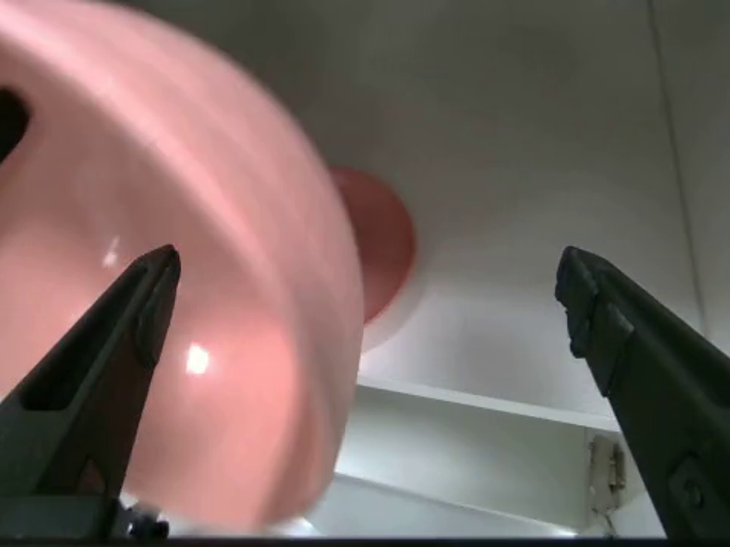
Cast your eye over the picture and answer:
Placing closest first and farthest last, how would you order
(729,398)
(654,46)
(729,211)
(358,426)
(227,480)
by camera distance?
(729,398), (227,480), (729,211), (654,46), (358,426)

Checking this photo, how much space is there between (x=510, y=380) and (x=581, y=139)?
200 millimetres

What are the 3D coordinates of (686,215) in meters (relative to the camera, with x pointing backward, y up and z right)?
(-0.330, 0.038, 0.207)

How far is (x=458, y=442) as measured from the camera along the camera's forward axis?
1.783ft

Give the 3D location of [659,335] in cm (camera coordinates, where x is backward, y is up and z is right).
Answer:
(-9.3, -1.1, 5.4)

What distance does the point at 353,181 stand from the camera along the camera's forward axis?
14.21 inches

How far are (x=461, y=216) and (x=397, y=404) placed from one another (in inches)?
11.40

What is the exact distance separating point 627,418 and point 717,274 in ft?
0.789

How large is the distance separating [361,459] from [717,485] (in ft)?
1.693

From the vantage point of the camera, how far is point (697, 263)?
1.020 feet

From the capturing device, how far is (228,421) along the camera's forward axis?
6.21 inches

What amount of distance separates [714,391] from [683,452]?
0.45 inches

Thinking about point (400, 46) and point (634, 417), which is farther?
point (400, 46)

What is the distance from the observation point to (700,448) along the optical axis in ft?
0.253

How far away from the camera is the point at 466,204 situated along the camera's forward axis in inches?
14.36

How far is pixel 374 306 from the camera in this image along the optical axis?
312 millimetres

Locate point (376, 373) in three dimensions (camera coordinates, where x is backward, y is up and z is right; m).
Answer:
(-0.305, -0.062, 0.006)

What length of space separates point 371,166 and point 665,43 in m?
0.259

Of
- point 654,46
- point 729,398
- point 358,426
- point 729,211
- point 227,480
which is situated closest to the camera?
point 729,398

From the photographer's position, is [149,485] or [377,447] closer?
[149,485]

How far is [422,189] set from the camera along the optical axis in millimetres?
381

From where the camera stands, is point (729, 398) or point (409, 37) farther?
point (409, 37)

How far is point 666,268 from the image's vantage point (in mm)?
312
